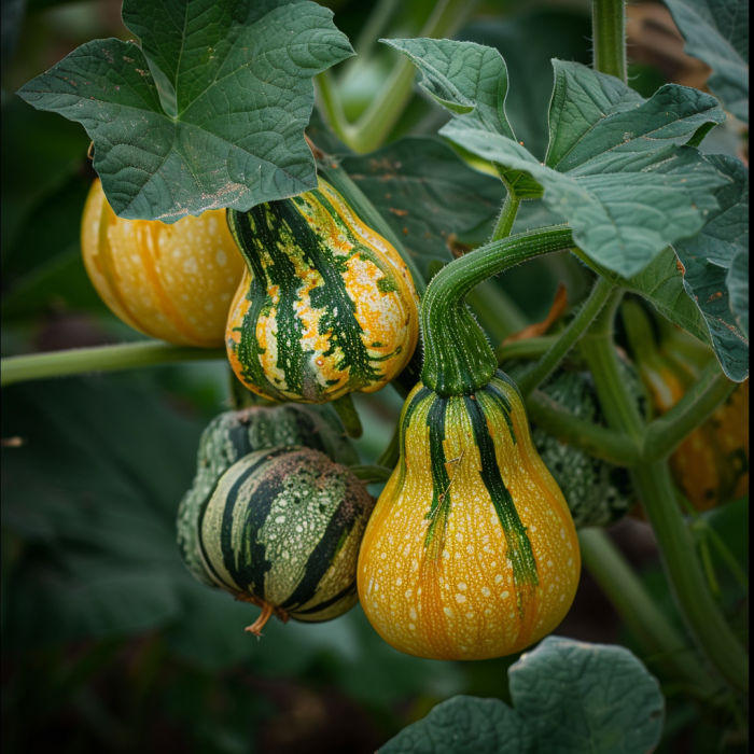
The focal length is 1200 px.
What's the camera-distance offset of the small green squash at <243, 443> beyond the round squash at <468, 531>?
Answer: Depth difference is 4.0 inches.
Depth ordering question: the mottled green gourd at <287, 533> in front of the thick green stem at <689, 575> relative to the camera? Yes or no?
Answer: Yes.
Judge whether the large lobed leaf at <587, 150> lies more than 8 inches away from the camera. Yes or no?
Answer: Yes.
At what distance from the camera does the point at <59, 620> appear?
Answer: Its depth is about 29.4 inches.
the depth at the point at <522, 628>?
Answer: 19.0 inches or so.
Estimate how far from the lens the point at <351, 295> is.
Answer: Maybe 19.2 inches.
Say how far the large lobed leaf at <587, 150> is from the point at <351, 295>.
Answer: My estimate is 4.4 inches.
